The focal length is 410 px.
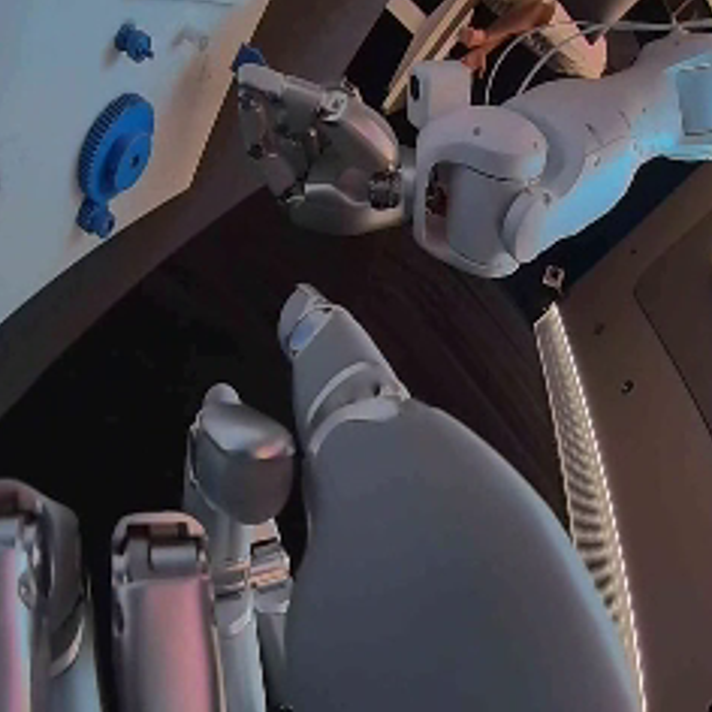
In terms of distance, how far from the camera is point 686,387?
159.3cm

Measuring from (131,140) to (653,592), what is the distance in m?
1.827

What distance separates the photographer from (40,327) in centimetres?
27.8

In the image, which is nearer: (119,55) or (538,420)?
(119,55)

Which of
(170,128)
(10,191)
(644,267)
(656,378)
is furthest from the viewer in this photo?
(644,267)

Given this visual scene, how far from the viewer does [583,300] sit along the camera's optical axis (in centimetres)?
260.5

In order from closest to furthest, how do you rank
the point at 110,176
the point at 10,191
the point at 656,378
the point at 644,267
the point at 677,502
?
1. the point at 10,191
2. the point at 110,176
3. the point at 677,502
4. the point at 656,378
5. the point at 644,267

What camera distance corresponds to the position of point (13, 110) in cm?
13.9

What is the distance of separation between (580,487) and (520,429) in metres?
0.411

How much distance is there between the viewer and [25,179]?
0.172 m

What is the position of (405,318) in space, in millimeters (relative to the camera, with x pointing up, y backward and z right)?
(114, -1515, 183)

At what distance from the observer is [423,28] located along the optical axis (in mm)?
1399

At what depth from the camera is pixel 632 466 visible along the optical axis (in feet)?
5.393

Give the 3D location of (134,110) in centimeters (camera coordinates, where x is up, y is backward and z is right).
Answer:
(12.9, -22.0, -13.2)

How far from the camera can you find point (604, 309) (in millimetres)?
2388

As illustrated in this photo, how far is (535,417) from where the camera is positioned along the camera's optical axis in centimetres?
207.3

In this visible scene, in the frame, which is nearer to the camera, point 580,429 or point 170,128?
point 170,128

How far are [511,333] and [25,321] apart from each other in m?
2.448

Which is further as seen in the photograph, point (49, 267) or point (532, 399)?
point (532, 399)

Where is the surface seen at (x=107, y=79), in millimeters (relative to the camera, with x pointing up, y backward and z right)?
(135, -194, -136)

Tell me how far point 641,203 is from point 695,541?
2004mm

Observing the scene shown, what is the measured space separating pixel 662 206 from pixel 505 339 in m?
1.502

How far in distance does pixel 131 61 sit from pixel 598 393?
2.400 m
